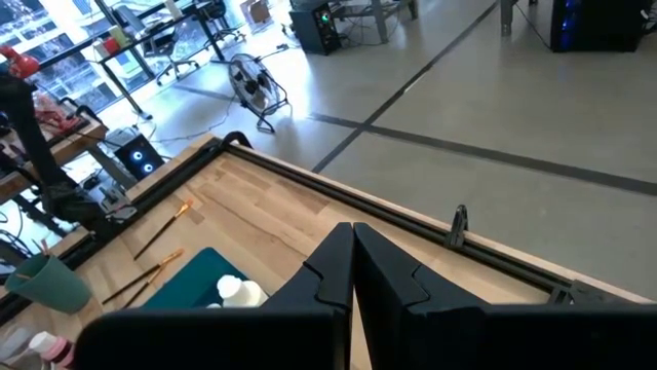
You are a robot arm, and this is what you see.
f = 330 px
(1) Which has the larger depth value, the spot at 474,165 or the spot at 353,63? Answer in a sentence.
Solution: The spot at 353,63 lies farther out.
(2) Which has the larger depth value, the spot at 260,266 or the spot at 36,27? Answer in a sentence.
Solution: The spot at 36,27 lies farther out.
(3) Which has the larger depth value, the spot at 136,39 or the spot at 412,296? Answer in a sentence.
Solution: The spot at 136,39 lies farther out.
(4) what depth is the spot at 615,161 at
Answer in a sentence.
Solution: The depth is 1.53 meters.
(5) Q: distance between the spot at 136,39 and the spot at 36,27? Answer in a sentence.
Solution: I get 0.91 meters.
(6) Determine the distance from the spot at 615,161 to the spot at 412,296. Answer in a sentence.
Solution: They're about 1.97 meters apart.
